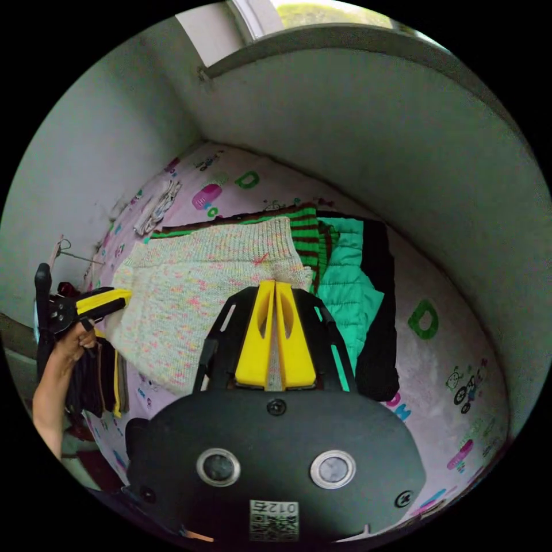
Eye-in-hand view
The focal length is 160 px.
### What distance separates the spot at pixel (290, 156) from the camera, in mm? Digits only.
433

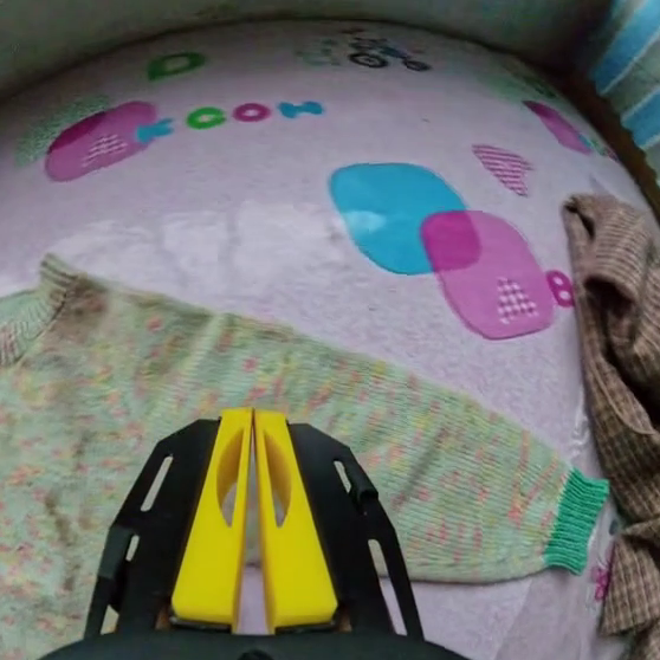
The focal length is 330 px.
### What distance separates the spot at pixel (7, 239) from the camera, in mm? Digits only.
206

